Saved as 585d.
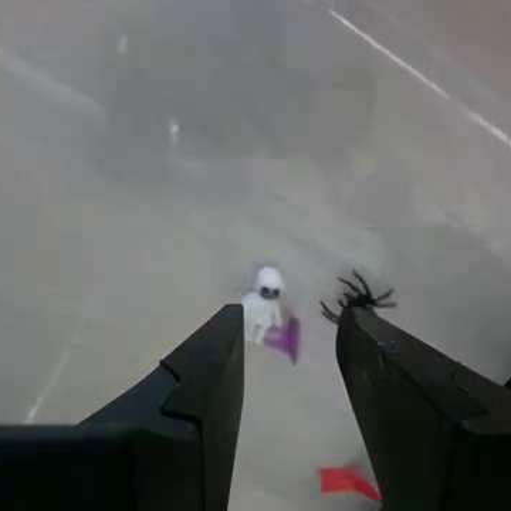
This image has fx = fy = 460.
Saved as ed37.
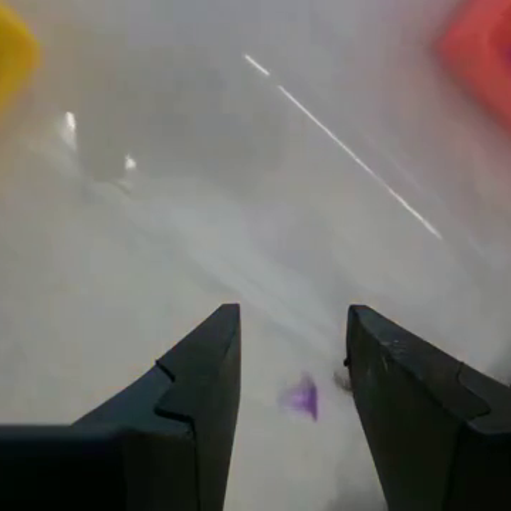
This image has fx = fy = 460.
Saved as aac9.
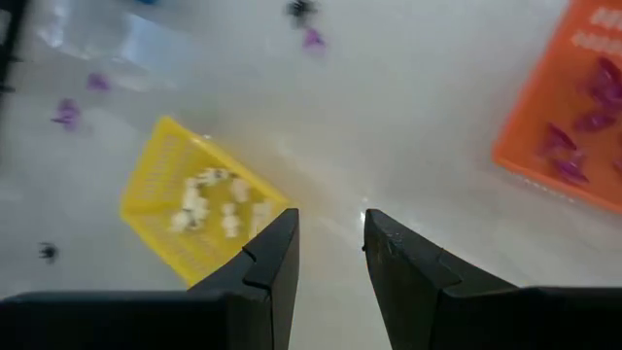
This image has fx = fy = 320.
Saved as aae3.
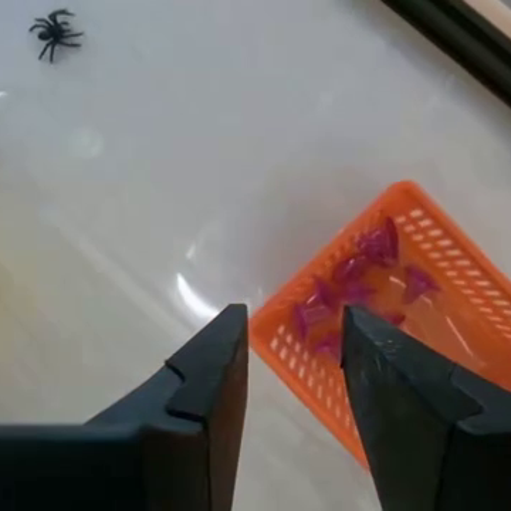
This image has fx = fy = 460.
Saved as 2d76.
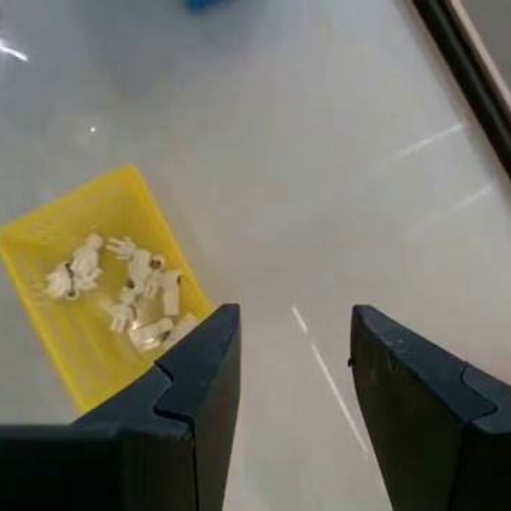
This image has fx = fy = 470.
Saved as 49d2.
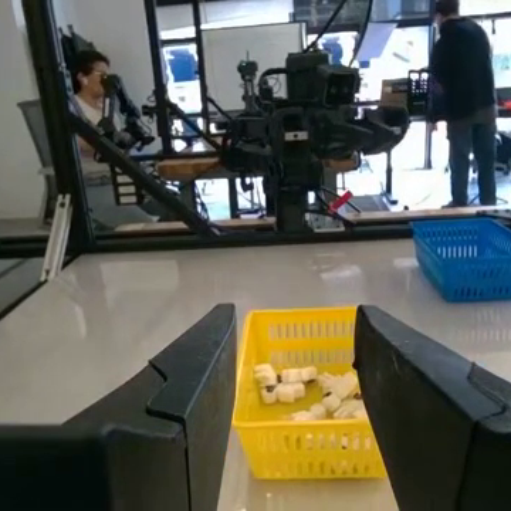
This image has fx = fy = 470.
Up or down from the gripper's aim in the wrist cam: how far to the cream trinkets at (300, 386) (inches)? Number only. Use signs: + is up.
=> -7.2
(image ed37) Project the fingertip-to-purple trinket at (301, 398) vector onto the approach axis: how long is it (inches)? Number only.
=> 5.2
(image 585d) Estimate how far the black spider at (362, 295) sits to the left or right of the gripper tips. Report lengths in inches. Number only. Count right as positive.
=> +1.3
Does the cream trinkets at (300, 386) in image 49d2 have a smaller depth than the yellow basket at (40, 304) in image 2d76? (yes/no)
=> No.
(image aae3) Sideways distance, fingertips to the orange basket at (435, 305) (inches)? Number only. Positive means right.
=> +3.6
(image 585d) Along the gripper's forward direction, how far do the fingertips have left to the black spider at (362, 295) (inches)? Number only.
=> 3.6
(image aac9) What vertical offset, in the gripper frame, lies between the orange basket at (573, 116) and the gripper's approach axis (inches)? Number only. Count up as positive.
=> +0.6
